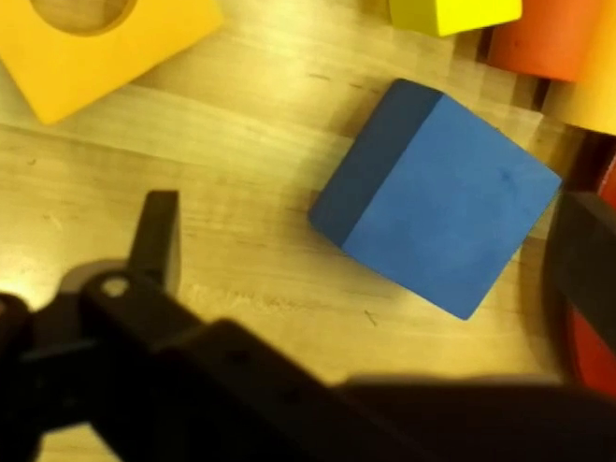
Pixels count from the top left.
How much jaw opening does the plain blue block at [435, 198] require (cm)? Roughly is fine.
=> 8 centimeters.
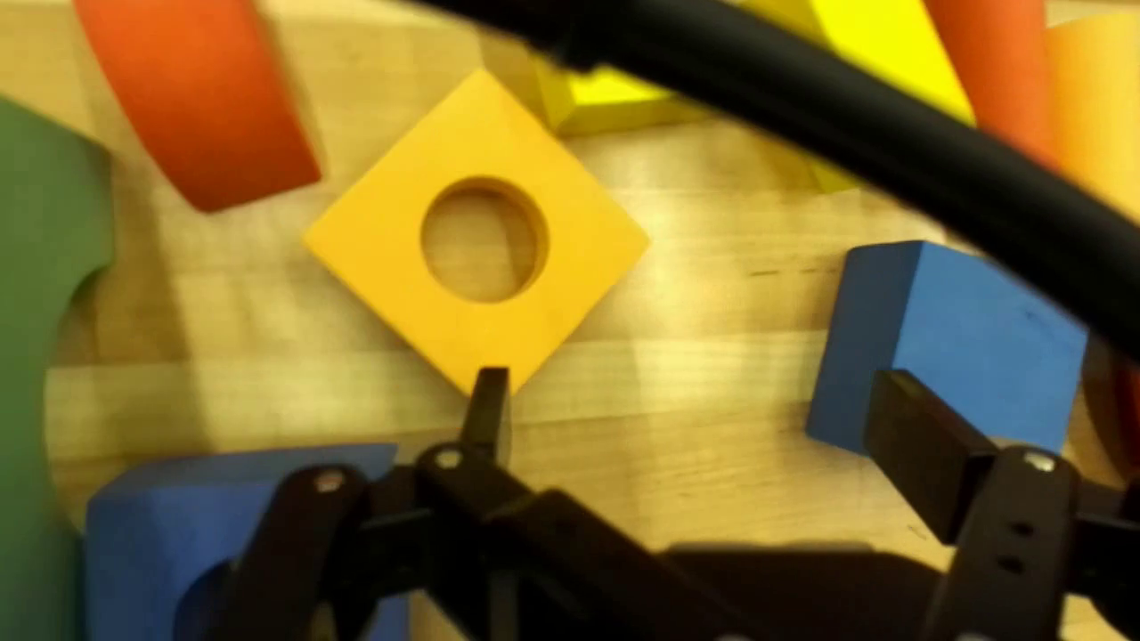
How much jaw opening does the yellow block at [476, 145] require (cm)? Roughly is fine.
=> 8 centimeters.
